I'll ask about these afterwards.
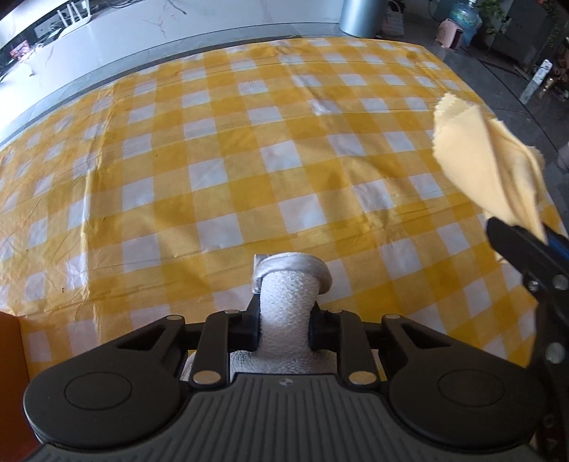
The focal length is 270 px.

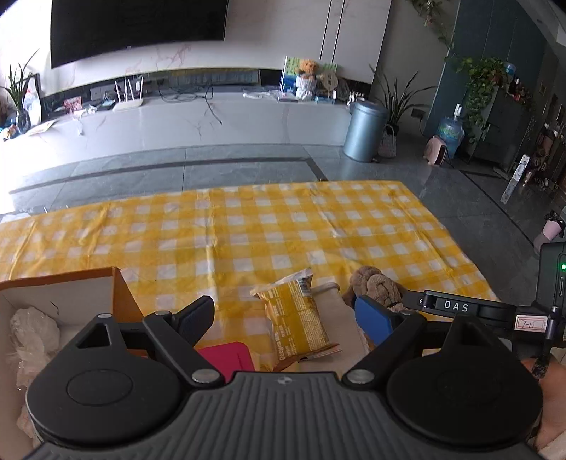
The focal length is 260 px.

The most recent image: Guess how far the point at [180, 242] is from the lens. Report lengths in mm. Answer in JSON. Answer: {"estimate_mm": 417}
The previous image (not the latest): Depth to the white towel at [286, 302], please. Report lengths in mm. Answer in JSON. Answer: {"estimate_mm": 106}
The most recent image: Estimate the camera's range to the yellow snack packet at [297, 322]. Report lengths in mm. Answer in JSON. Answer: {"estimate_mm": 296}
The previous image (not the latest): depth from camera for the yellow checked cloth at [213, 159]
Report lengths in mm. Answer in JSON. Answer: {"estimate_mm": 207}
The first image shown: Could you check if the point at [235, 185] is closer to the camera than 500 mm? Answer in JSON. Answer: {"estimate": true}
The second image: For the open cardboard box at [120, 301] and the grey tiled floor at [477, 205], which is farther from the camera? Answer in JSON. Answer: {"estimate": "grey tiled floor"}
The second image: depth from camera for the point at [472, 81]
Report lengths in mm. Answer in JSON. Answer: {"estimate_mm": 1654}
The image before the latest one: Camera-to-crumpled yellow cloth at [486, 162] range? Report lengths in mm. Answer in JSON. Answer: {"estimate_mm": 91}
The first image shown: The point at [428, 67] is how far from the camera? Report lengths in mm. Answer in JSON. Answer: {"estimate_mm": 311}
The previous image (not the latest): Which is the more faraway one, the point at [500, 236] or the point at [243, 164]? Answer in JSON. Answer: {"estimate": "point at [243, 164]"}
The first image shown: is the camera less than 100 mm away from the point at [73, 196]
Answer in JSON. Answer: {"estimate": false}
